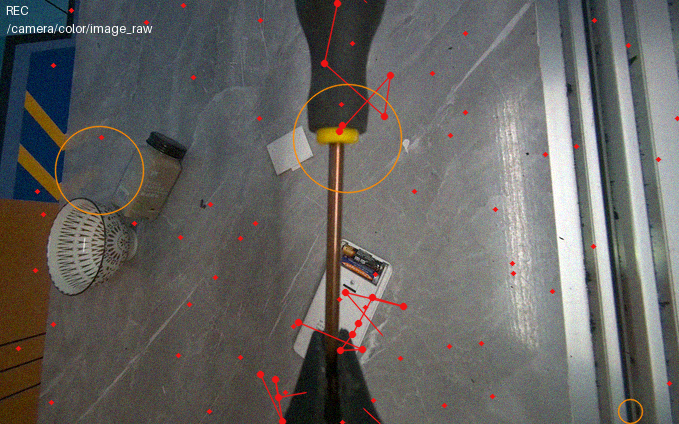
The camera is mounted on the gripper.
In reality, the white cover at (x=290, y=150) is 50 millimetres wide.
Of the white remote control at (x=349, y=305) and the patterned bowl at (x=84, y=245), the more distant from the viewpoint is the patterned bowl.
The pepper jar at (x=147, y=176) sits 298 millimetres from the camera.
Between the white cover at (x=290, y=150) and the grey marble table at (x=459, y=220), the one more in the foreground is the grey marble table.
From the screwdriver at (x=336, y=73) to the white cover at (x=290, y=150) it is 224 millimetres.
